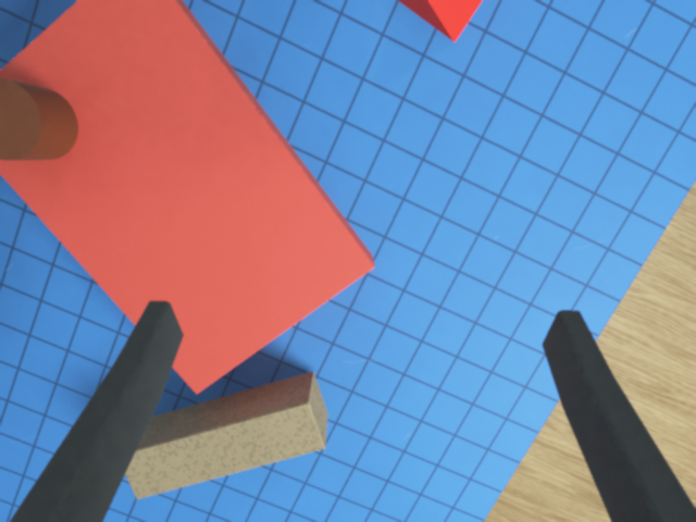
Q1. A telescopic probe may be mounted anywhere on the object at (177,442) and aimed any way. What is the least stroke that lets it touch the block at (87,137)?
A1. About 1.8 centimeters.

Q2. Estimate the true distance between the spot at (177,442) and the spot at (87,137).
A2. About 16.2 centimeters.

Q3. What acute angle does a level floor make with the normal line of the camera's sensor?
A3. About 77°.

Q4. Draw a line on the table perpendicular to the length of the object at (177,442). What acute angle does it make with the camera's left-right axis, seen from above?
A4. About 73°.

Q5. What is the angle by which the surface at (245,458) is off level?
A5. About 0°.

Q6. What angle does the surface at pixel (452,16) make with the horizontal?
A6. About 49°.

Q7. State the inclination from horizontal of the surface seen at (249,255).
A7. About 0°.

